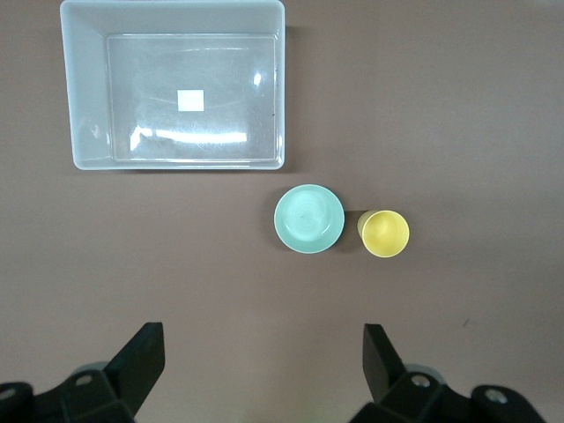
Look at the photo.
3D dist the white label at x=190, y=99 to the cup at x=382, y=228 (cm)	40.1
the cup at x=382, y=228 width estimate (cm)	7.9
